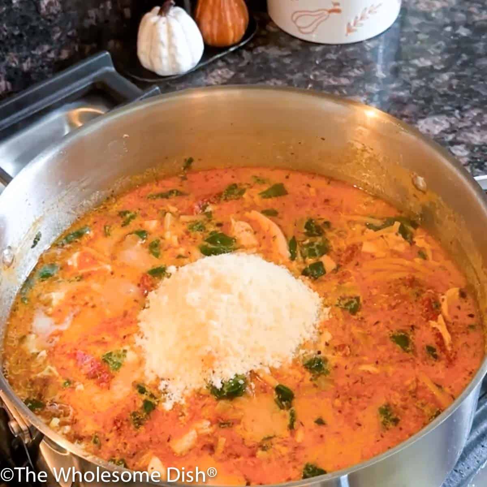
Prompt: What is the longest measurement of the white shredded cheese?
A. 0.107 meters
B. 0.032 meters
C. 0.058 meters
D. 0.018 meters
Response: A. 0.107 meters

Prompt: How long is the spinach leaf in soup located at (166, 194) physically in metres?
Response: 0.027 meters

